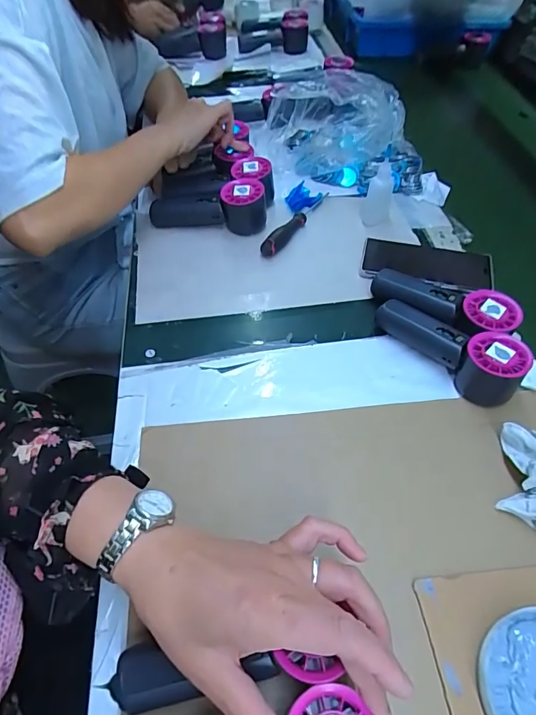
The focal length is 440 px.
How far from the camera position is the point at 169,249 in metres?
0.573

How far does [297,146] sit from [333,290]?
325 millimetres

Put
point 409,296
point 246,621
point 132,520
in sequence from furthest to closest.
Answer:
point 409,296 > point 132,520 > point 246,621

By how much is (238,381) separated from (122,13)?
22.95 inches

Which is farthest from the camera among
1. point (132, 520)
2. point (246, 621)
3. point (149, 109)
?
point (149, 109)

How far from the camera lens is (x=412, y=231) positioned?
613 mm

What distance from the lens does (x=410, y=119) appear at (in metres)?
0.933

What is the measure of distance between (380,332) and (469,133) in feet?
2.338

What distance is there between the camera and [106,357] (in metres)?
0.821

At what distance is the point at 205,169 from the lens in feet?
2.108

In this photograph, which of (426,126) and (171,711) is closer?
(171,711)

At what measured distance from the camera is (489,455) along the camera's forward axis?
403 millimetres

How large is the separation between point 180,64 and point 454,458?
1044 mm

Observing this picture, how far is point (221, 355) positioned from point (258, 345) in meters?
0.043

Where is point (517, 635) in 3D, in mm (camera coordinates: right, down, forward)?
(177, 197, 310)

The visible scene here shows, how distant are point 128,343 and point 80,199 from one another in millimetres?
155

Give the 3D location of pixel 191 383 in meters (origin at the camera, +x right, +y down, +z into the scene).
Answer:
(-0.080, 0.027, 0.456)

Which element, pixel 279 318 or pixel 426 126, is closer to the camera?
pixel 279 318

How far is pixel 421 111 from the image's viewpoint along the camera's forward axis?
0.957 meters

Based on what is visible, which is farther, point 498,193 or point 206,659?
point 498,193

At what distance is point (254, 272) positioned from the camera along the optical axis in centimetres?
56.1

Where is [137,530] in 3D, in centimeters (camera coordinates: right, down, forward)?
(-8.3, 10.9, 27.6)

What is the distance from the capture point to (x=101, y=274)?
28.48 inches
